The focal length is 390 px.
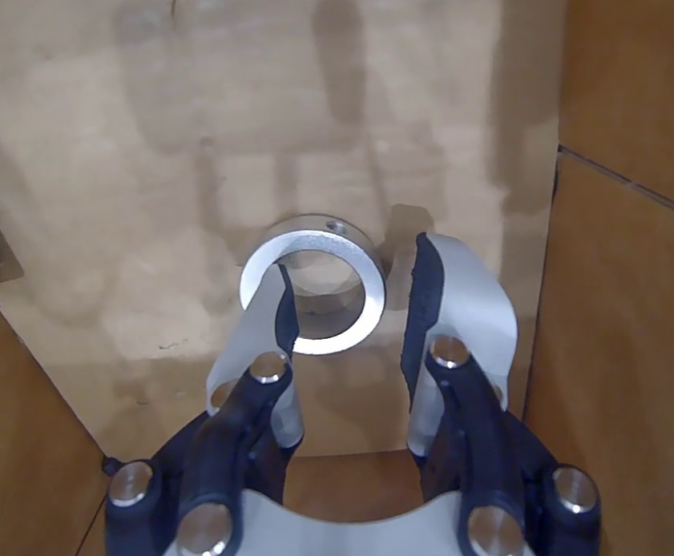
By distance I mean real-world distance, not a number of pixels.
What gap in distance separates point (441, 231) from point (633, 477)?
0.091m

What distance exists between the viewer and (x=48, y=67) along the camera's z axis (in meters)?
0.110

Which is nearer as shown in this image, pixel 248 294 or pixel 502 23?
pixel 502 23

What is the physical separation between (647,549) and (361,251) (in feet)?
0.379

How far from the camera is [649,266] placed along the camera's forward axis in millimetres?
79

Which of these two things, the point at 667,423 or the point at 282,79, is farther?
the point at 282,79

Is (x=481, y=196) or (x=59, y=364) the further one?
(x=59, y=364)

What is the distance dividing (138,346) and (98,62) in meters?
0.108

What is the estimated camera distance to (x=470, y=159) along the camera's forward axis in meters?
0.116

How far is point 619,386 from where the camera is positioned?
0.318 ft

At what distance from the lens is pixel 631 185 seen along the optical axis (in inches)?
3.20

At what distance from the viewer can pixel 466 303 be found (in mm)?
93

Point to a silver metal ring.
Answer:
(316,246)

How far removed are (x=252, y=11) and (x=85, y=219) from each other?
9.0cm

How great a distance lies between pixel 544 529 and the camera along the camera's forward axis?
0.206 feet

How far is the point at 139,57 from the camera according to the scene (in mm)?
107

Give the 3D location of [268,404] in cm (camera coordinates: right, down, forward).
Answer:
(-1.5, 2.7, 8.2)

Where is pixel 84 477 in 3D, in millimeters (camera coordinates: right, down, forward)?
(-126, 100, 194)
